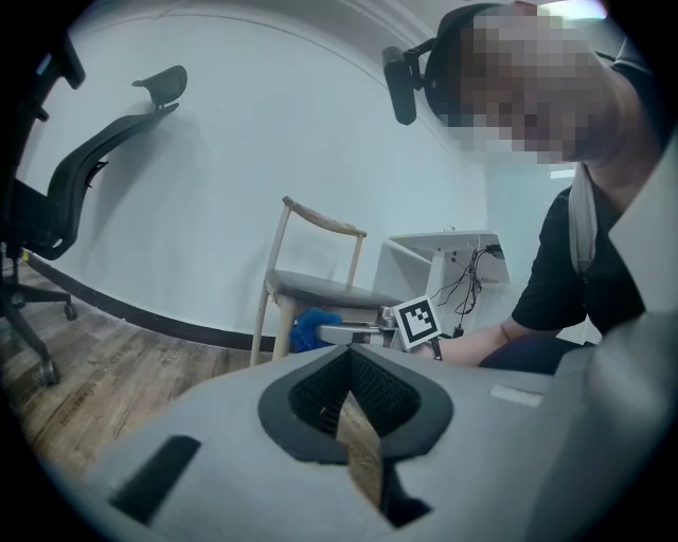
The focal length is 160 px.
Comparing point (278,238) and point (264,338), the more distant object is point (264,338).
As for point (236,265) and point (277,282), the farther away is point (236,265).
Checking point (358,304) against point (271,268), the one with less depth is point (358,304).
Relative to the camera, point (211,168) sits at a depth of 0.519 m.
